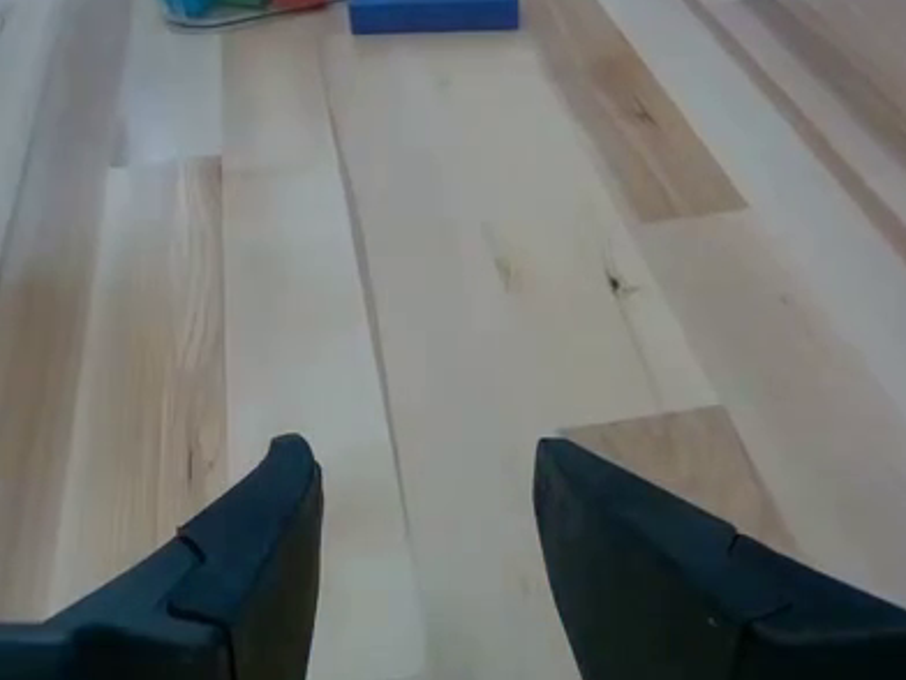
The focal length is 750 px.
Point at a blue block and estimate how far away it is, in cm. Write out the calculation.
Position in the image: (400, 5)
Edge pixels: (349, 7), (516, 2)
Size in pixels = √((516 - 349)² + (7 - 2)²) = 167 px
True size ≈ 7.3 cm
Distance = focal length · true size / size in pixels = 750 · 7.3 / 167 = 32.8 cm
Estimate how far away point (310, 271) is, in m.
0.24
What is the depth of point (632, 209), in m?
0.25
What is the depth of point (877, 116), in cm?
27.7
